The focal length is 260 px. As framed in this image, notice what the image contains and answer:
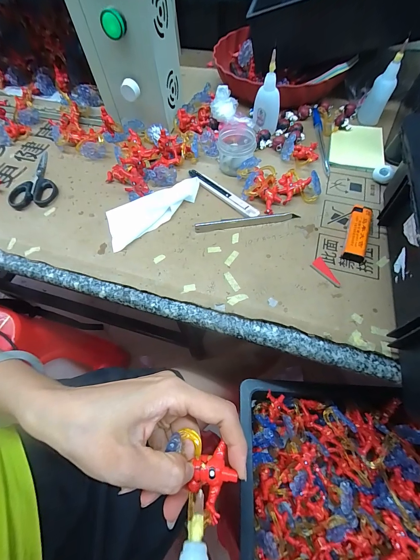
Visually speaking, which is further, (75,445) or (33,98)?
(33,98)

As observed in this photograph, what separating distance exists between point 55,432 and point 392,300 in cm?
31.9

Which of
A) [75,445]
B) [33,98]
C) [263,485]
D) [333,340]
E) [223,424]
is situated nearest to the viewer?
[75,445]

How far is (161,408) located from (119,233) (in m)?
0.238

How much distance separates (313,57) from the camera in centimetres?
42.3

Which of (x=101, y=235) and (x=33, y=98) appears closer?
(x=101, y=235)

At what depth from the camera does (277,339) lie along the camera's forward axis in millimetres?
269

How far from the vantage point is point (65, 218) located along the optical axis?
360mm

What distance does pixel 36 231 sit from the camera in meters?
0.350

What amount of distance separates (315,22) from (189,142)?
24.8cm

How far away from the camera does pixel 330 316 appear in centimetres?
26.6

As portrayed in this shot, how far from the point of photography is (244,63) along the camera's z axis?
1.596 ft

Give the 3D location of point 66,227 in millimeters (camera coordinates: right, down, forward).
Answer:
(-196, -72, 349)

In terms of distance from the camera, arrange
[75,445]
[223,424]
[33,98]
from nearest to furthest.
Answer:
[75,445] → [223,424] → [33,98]

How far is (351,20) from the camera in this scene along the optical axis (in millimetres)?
371

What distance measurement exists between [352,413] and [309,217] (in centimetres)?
29.1

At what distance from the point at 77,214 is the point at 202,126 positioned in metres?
0.259

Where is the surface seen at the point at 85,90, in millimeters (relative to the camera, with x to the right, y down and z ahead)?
(-223, -340, 460)

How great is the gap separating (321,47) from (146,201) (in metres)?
0.378

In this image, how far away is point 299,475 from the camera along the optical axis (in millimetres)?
349

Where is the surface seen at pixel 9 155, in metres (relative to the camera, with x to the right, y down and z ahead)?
(-0.348, -0.216, 0.443)

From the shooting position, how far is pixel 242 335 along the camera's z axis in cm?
27.5

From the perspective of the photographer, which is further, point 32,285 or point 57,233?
point 32,285
